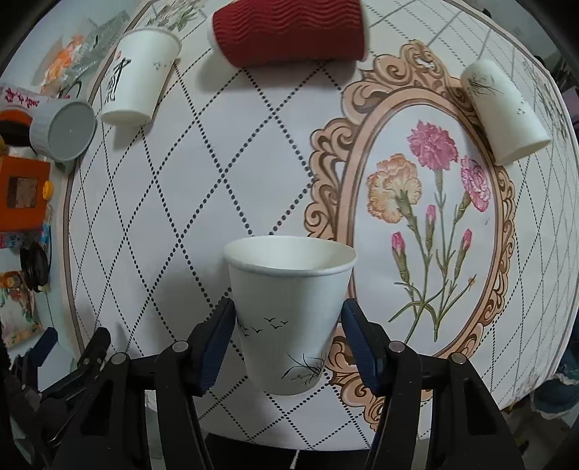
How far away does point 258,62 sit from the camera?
130 mm

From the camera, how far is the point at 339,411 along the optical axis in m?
0.165

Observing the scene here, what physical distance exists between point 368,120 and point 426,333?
180 millimetres

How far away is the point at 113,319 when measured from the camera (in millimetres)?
184

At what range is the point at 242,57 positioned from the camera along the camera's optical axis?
120mm

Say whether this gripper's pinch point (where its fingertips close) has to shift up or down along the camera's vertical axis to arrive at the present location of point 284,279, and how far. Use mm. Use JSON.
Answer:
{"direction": "up", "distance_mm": 24}

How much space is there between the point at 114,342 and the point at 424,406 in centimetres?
35.9

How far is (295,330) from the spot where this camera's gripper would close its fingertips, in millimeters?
39

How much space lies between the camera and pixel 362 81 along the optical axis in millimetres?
141

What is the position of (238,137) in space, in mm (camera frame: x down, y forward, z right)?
(-84, 156, -38)

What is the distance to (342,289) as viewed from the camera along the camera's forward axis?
0.095 metres

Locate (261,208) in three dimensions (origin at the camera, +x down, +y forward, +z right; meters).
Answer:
(-0.027, 0.158, -0.019)

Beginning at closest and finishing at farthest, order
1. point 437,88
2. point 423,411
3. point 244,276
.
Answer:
point 244,276, point 437,88, point 423,411

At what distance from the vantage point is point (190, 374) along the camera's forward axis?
6.1 centimetres

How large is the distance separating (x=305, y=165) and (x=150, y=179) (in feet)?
0.447

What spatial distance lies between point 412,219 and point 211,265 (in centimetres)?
15.7

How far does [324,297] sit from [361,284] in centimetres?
7.7

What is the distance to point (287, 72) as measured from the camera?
0.147 m

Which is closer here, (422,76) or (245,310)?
(245,310)

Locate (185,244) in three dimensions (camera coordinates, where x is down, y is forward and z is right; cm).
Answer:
(-0.1, 16.7, -8.3)

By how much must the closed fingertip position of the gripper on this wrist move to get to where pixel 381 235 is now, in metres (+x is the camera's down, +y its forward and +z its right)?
(-0.044, 0.022, 0.066)

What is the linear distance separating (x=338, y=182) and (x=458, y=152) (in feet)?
0.381

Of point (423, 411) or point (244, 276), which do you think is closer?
point (244, 276)

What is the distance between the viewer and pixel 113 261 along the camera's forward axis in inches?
7.00

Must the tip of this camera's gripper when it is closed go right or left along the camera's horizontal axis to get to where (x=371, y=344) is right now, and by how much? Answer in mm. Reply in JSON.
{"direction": "right", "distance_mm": 30}

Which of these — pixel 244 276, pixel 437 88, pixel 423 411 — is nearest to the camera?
pixel 244 276
